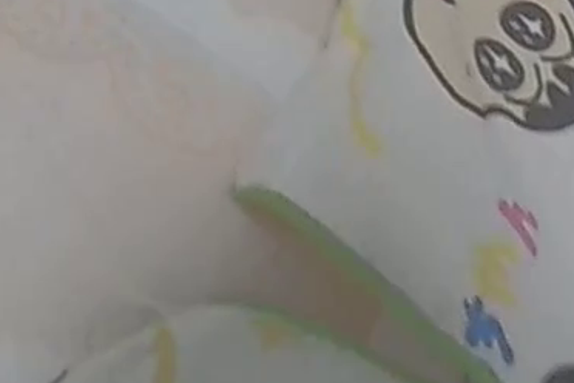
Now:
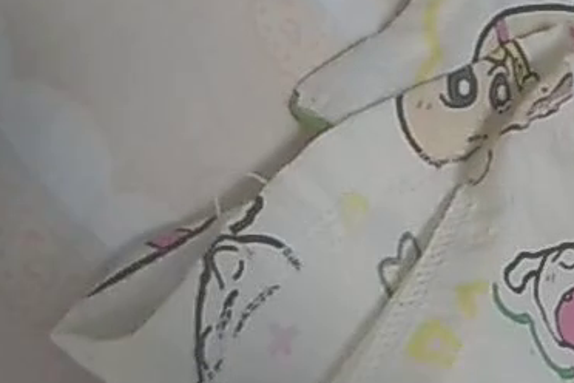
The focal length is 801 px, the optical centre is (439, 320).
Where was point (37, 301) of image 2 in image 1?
out of view
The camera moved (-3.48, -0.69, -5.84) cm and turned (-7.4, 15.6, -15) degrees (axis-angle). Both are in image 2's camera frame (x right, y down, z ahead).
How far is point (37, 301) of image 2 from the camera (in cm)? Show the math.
Match in image 1: out of view, so can't triangulate
Depth ≈ 14.0 cm
